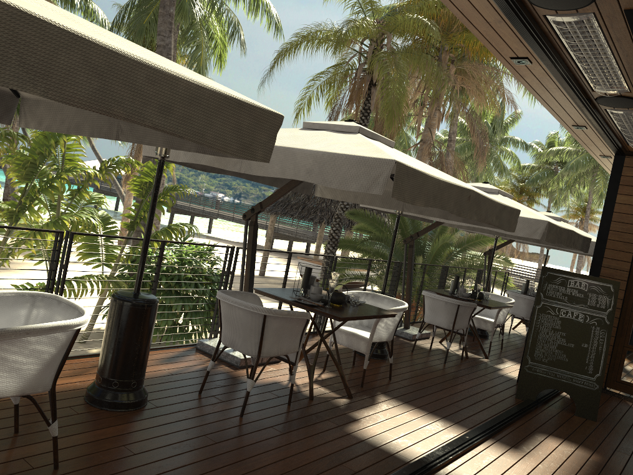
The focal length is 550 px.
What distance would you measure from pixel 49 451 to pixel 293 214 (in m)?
20.7

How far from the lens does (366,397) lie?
482 centimetres

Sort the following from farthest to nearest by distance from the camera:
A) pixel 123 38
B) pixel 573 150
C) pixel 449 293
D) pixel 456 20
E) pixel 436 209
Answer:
pixel 573 150, pixel 456 20, pixel 449 293, pixel 436 209, pixel 123 38

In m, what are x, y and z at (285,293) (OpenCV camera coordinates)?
(-0.26, 0.48, 4.76)

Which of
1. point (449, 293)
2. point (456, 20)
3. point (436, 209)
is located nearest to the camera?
point (436, 209)

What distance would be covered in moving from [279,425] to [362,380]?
1407 millimetres

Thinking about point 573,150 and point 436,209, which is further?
point 573,150

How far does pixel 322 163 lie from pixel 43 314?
1.79m

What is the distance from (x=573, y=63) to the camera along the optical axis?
4.18 m

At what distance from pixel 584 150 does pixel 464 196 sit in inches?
1819

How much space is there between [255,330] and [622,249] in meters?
5.23

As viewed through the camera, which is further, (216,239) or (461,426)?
(216,239)

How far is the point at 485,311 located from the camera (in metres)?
8.40

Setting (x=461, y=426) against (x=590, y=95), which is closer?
(x=461, y=426)

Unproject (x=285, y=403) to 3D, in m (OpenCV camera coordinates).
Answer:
(-0.24, 1.28, 4.29)

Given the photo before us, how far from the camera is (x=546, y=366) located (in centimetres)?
575

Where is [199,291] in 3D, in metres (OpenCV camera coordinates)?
(-2.27, 1.04, 10.74)

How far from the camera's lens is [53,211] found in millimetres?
10468

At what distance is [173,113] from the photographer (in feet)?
6.11

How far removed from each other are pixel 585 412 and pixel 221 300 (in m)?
3.91

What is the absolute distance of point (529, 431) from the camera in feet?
15.7

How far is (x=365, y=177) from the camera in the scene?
322 centimetres

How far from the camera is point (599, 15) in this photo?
3284mm
